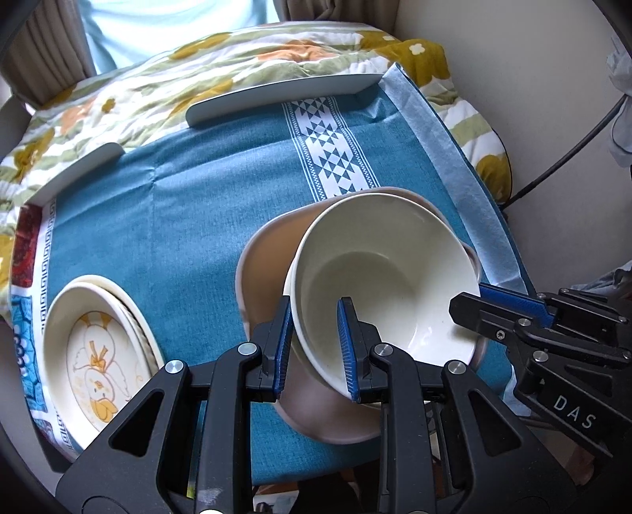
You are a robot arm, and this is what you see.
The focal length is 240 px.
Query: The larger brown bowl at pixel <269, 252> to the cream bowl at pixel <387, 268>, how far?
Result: Roughly 81 millimeters
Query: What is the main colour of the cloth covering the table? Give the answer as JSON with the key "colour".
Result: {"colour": "blue"}
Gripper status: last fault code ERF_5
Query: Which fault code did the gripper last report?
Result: Fault code ERF_5
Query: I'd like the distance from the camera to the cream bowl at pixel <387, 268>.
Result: Roughly 162 millimeters
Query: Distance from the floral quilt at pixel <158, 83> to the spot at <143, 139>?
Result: Roughly 329 millimeters
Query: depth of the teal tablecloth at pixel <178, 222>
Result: Roughly 242 millimeters
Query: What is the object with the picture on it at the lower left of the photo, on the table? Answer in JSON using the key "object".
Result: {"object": "bowl"}
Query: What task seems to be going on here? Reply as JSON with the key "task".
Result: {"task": "handling or stacking bowls"}
